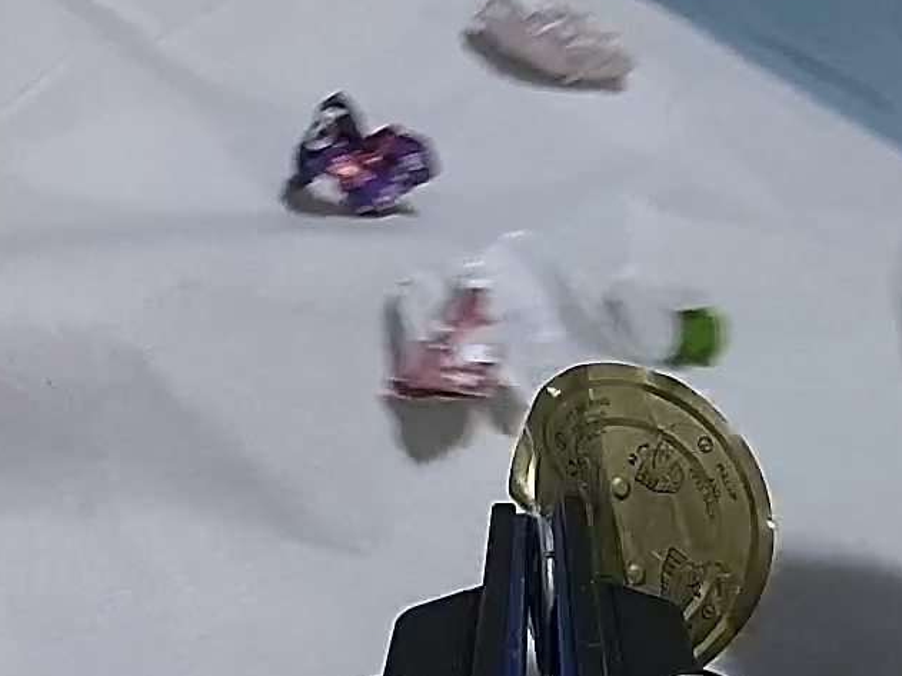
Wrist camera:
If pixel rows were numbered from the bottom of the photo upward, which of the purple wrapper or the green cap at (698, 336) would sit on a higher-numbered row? The purple wrapper.
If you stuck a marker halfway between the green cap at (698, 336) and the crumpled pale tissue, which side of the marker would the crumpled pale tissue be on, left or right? Left.
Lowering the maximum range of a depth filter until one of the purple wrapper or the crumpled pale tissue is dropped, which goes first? The crumpled pale tissue.
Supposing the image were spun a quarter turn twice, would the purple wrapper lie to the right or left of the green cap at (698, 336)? Right.
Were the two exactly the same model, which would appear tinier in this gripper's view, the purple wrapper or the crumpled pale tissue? The crumpled pale tissue.
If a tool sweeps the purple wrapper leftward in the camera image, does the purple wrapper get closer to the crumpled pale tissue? No.
